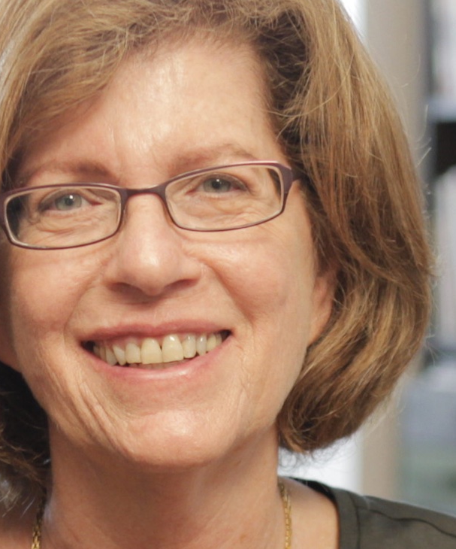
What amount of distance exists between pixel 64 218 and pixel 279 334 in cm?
26

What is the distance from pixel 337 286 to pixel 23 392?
0.42 meters

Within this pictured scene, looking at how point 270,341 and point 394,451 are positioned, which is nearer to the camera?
point 270,341

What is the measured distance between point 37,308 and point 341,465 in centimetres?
222

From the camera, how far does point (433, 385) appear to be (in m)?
3.18

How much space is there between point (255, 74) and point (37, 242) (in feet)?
1.01

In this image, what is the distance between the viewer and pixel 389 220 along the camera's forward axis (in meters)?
1.45

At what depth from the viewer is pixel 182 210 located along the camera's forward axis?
1.27 metres

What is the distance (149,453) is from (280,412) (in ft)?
1.09

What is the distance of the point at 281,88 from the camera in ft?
4.50

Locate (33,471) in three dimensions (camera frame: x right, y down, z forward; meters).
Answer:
(-0.24, 0.24, 1.49)

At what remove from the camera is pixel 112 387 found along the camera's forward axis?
1.26 metres

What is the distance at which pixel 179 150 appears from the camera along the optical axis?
4.12ft

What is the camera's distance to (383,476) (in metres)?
3.51

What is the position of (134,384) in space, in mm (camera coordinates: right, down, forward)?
(-97, 114, 1250)

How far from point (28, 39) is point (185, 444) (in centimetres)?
46

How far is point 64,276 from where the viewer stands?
126 cm

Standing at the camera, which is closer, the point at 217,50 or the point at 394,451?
the point at 217,50

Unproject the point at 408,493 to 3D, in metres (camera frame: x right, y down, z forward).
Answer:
(0.48, 0.58, 3.22)

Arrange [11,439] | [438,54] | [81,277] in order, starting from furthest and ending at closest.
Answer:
[438,54], [11,439], [81,277]

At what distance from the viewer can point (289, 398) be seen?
1.54 metres

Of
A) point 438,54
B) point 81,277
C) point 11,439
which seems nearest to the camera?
point 81,277

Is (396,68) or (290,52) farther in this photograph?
(396,68)
